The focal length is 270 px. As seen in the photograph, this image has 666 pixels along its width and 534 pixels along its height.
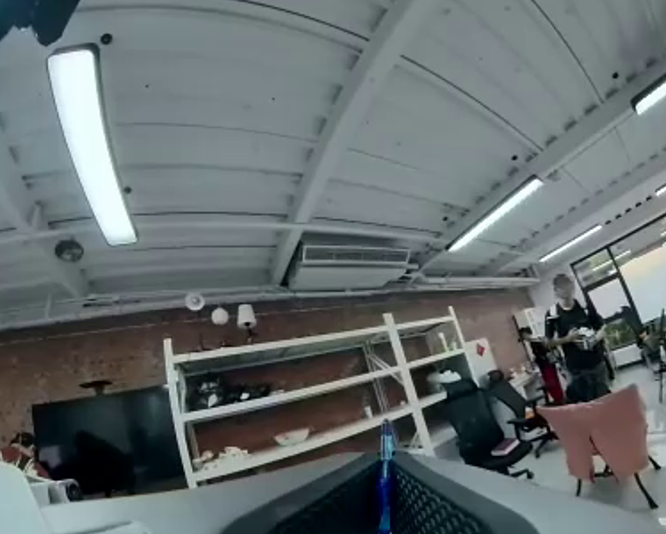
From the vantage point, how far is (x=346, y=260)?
2760 millimetres

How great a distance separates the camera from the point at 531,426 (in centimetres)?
202.6

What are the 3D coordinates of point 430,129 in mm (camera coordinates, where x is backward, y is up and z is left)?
(-1864, 1051, -671)

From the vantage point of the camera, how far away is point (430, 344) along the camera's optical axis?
3378mm

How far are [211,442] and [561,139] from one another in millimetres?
4186

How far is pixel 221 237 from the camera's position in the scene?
98.83 inches

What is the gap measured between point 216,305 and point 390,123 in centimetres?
236.3

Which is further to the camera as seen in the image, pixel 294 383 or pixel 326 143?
pixel 294 383

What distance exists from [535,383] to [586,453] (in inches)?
113.11

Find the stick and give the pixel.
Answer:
(385,495)

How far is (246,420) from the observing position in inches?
88.22

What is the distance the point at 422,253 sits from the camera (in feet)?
11.804

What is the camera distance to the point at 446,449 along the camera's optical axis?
2.406 metres

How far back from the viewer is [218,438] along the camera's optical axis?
6.802 feet

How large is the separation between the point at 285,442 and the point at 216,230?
1889mm

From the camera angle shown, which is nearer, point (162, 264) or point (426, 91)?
point (426, 91)

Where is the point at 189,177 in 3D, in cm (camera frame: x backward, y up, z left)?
(-183.4, 63.9, 99.3)

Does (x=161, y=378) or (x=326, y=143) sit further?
(x=161, y=378)
